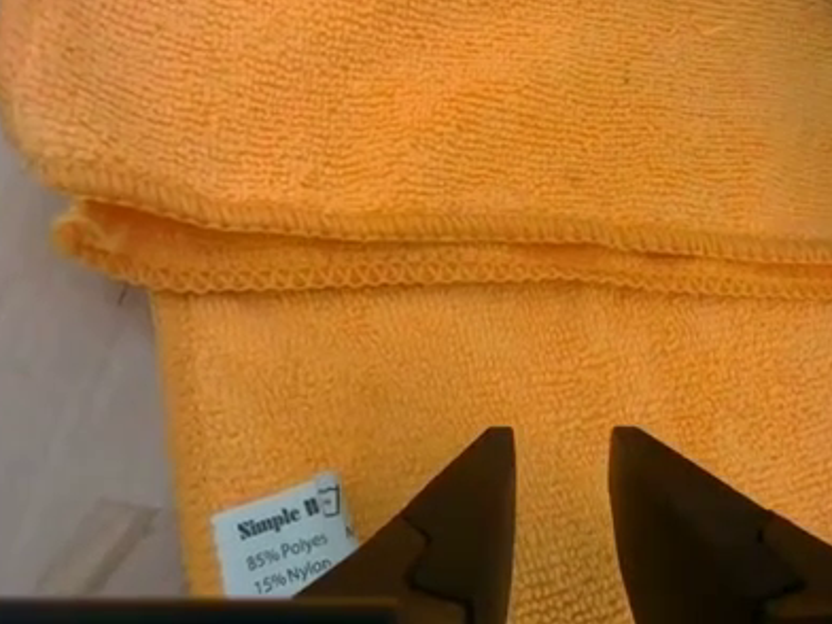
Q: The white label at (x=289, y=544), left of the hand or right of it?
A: left
